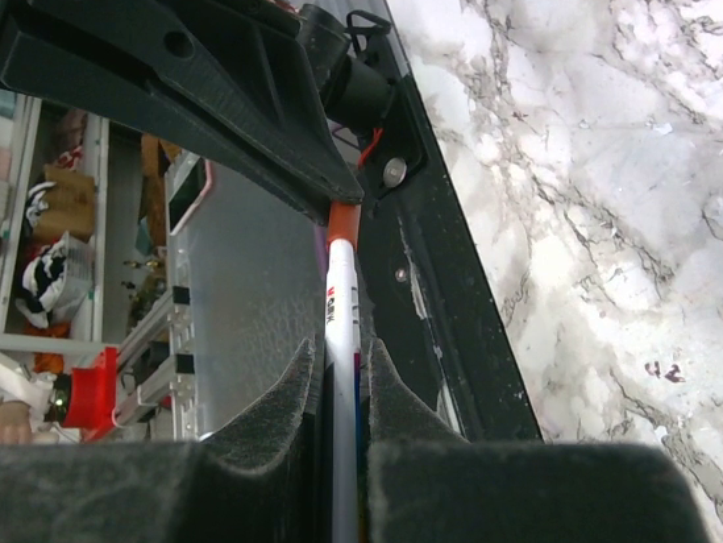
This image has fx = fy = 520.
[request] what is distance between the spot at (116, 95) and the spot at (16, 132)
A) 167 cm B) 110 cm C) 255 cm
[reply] C
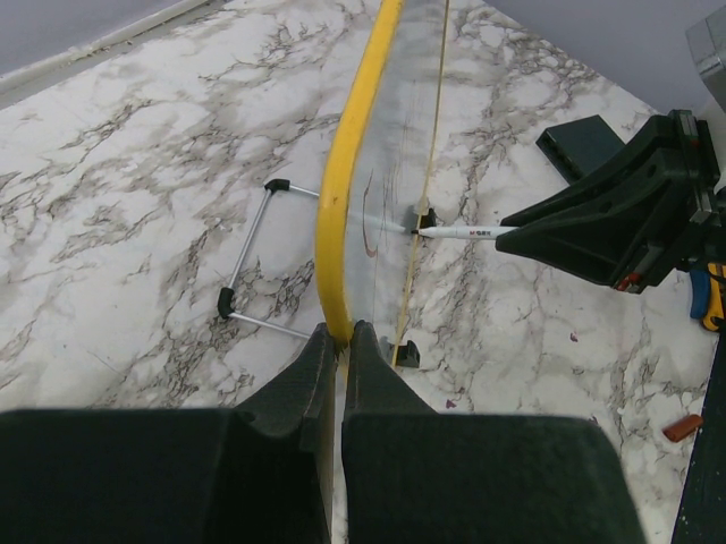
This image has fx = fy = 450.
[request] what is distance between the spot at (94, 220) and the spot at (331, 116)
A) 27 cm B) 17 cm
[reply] A
